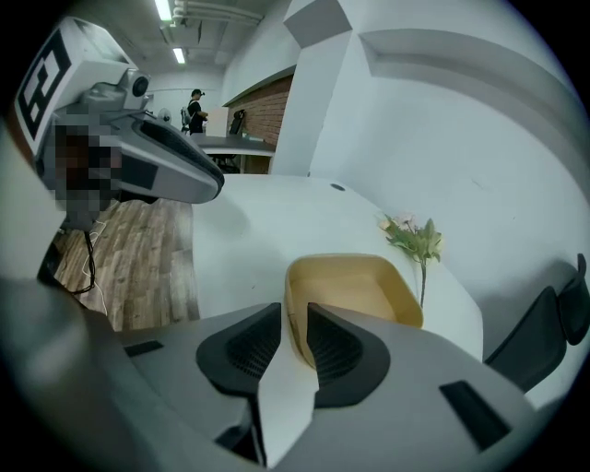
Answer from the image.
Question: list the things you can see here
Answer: gripper, tan tray, flower sprig, white table, black chair, person, marker, brick wall, ceiling lights

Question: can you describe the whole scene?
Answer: a gripper with dark fingertips reaches over a white table that holds a yellowish-tan tray and a flower sprig with green leaves. another grey and white device with a black and white marker is at the left, above a wood-look floor. in the background a person in dark clothes and a cap stands near a brick wall section, and part of a black chair is at the right.

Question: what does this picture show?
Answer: a gripper's view of a white table with a tan tray and a sprig of flowers on it, in a room with white walls.

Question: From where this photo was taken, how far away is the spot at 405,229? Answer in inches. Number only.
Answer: 12.9

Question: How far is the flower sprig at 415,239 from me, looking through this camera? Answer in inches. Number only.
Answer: 11.5

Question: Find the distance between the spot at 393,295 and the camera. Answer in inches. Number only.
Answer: 6.4

